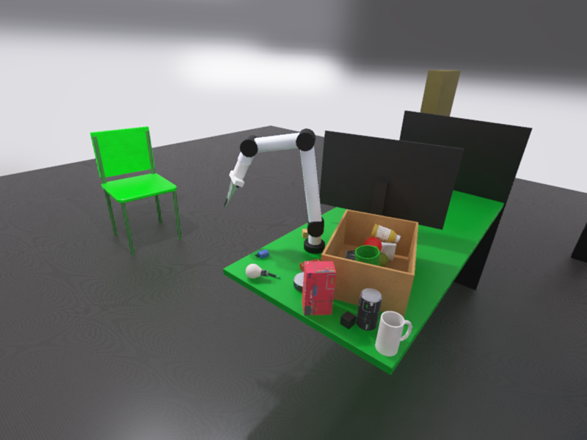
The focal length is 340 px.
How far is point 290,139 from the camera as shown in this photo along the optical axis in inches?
50.62

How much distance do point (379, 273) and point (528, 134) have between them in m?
1.446

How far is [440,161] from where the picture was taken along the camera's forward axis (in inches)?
54.45

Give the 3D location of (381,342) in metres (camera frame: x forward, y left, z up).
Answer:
(0.978, -0.254, -0.350)

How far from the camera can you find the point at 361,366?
1.753m

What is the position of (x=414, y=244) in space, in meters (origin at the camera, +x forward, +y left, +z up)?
(1.234, -0.439, -0.089)

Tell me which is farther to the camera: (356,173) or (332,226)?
(332,226)

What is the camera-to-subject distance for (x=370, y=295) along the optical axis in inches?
40.98

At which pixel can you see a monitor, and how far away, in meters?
[389, 177], 1.496 meters

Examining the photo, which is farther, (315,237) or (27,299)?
(27,299)

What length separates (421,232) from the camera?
1691mm

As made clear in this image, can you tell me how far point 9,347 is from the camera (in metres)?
1.769

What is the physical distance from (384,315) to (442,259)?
2.025ft

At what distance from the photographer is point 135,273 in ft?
7.790

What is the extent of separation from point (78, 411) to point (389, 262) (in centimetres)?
148.0

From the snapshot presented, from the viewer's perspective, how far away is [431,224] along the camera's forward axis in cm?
150.0

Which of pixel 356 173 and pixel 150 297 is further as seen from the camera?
pixel 150 297

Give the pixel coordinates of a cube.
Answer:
(348, 320)

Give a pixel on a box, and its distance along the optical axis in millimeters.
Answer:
[318,287], 1078 millimeters

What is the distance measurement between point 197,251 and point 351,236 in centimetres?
153.1

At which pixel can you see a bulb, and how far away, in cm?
(255, 271), 126.4 cm
